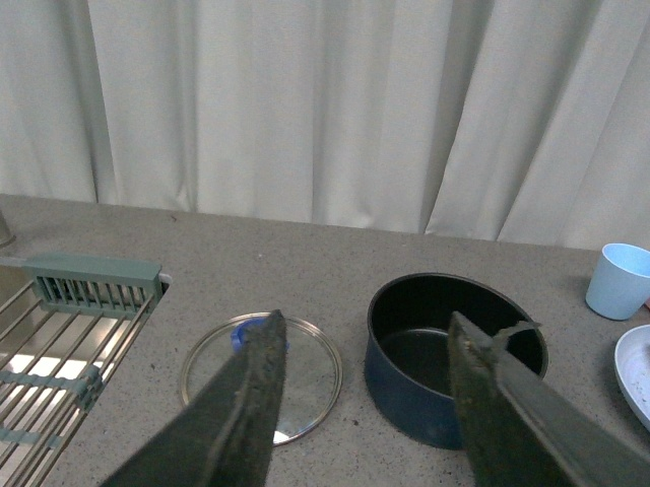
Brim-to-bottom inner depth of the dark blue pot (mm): 81
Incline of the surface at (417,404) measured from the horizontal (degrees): 83
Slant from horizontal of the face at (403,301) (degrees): 87
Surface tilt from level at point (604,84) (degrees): 89
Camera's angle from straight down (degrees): 58
